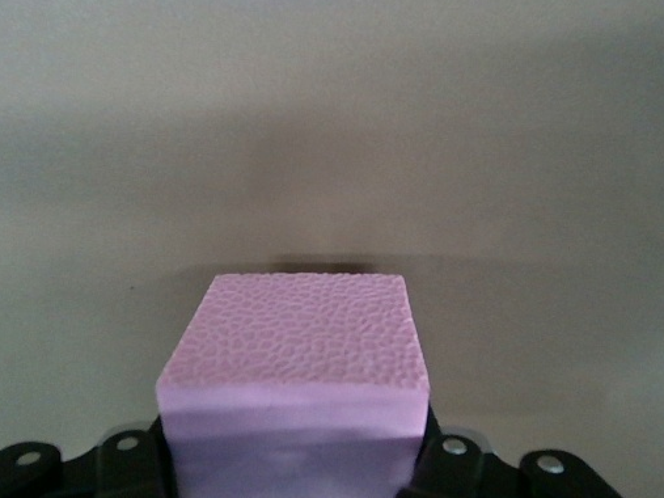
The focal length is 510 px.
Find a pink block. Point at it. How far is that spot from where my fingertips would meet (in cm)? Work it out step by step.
Where the fingertips would meet: pixel (304, 412), depth ≈ 16.4 cm
Pink block: pixel (294, 384), depth ≈ 10.7 cm
Forward = object depth - fingertip depth = 10.7 - 16.4 = -5.7 cm
Right of the fingertips ≈ 0.1 cm
Down from the fingertips ≈ -2.8 cm
Distance = sqrt(forward^2 + right^2 + down^2) = sqrt((-5.7)^2 + 0.1^2 + (-2.8)^2) = 6.4 cm
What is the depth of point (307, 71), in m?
0.153
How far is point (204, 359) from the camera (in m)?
0.114
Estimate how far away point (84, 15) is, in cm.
14.7
